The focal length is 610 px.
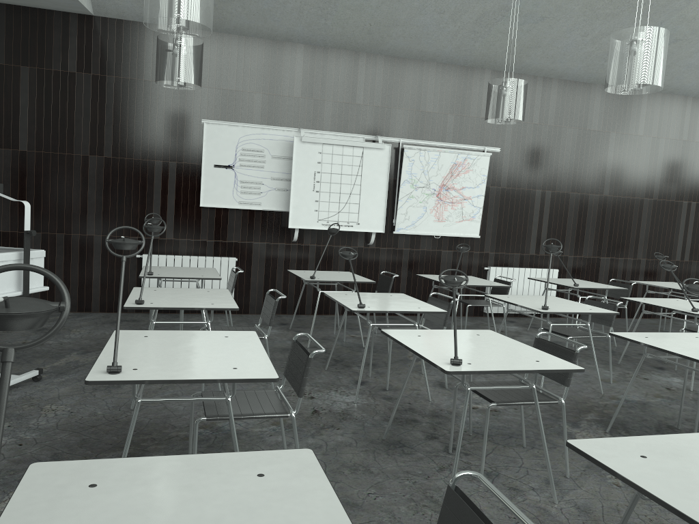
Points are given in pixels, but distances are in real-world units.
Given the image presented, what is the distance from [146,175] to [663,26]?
243 inches

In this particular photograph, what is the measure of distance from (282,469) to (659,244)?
28.6 feet

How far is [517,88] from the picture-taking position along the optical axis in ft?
18.2

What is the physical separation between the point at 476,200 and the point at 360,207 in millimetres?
1618

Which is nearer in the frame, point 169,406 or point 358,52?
point 169,406

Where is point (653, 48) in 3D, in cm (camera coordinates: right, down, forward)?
(197, -138, 392)

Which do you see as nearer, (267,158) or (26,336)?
(26,336)

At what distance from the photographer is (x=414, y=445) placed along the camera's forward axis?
3.48 m

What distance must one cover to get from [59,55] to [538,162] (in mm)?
5977

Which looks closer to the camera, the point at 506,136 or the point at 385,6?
the point at 385,6

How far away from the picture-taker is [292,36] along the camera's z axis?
23.2 feet

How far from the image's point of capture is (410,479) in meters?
3.04

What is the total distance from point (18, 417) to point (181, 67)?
280cm

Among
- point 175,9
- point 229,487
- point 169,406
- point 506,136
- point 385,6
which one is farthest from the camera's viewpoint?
point 506,136

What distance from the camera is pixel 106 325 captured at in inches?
246

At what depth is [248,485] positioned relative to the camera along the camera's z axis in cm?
144

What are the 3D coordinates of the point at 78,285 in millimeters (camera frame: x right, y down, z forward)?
(-3028, 263, 6771)

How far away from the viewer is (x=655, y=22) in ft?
22.7

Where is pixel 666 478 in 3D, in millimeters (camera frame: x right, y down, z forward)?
(847, 579, 1616)

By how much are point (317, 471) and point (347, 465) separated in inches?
67.3

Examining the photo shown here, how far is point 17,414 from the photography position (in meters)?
3.59

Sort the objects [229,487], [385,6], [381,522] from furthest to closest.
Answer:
[385,6] → [381,522] → [229,487]

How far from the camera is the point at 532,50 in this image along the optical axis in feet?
24.4
